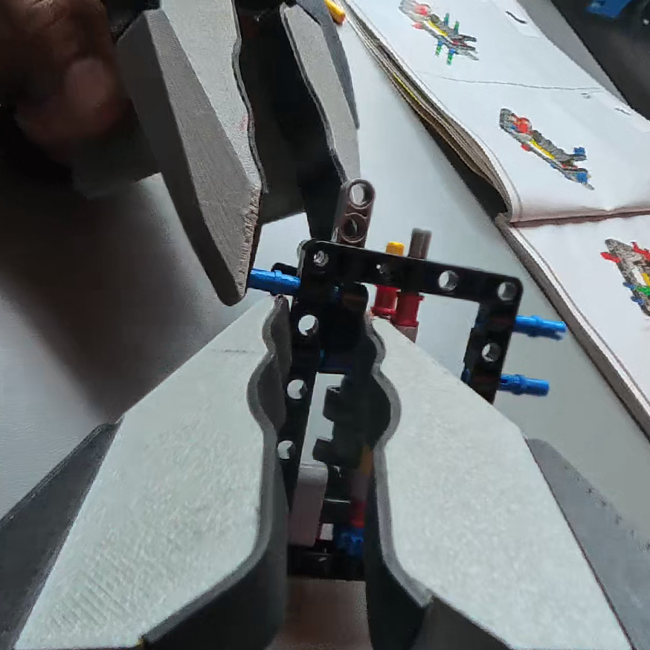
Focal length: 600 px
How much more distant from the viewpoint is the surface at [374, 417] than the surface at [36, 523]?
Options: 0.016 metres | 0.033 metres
0.033 metres

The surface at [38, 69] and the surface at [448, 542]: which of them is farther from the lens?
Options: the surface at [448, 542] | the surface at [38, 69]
the surface at [38, 69]

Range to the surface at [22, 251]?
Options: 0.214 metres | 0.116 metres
0.214 metres

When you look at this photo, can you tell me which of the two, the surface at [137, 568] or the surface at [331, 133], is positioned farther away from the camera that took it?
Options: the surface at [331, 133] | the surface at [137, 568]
the surface at [331, 133]

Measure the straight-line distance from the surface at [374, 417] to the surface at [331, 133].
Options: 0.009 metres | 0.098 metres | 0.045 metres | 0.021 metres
0.098 metres

